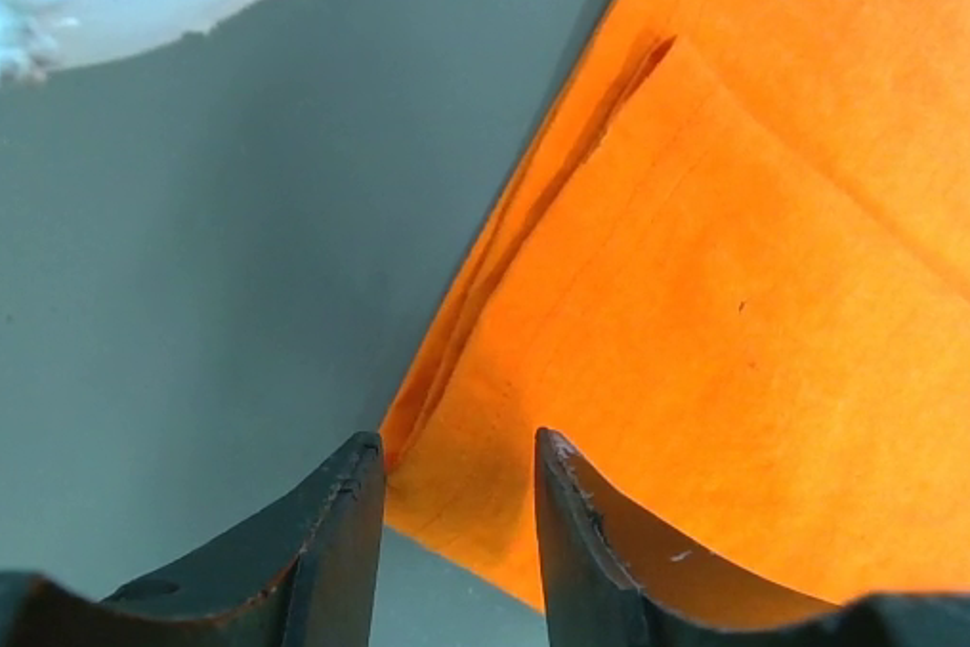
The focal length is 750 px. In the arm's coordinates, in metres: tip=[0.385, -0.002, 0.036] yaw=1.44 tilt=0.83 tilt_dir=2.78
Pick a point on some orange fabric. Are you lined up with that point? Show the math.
Orange fabric: at (757, 271)
Going straight down, the gripper lands at: (444, 440)
Error right in the picture ~ 0.074 m
Error up in the picture ~ 0.036 m
Picture right, in the arm's axes = (cos(yaw), sin(yaw)) = (cos(1.44), sin(1.44)) = (0.130, 0.991)
Picture up, in the arm's axes = (-sin(yaw), cos(yaw)) = (-0.991, 0.130)
Move = error right * picture right + error up * picture up = 0.074 * (0.130, 0.991) + 0.036 * (-0.991, 0.130) = (-0.026, 0.078) m
Target = tip + move = (0.385, -0.002) + (-0.026, 0.078) = (0.359, 0.076) m
Length of the move = sqrt((-0.026)**2 + 0.078**2) = 0.082 m
Lined up (within 0.02 m)? 0.082 >= 0.02, so no
